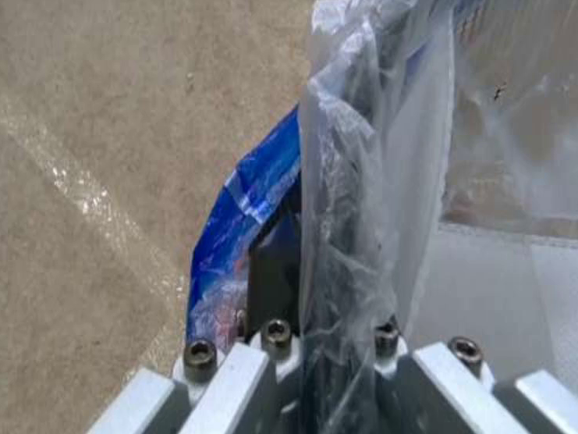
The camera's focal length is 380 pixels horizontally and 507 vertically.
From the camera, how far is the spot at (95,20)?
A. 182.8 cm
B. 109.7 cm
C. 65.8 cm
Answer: C
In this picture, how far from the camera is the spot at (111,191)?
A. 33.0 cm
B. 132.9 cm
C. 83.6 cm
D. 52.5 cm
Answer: D
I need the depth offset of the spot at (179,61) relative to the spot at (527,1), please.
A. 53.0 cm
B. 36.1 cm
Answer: A
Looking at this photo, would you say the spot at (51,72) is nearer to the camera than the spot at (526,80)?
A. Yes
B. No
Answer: B
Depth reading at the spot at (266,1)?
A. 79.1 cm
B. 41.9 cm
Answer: A
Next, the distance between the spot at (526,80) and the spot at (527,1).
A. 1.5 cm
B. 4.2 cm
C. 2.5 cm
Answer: C
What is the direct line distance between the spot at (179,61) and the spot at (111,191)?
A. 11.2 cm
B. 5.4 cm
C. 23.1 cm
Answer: C
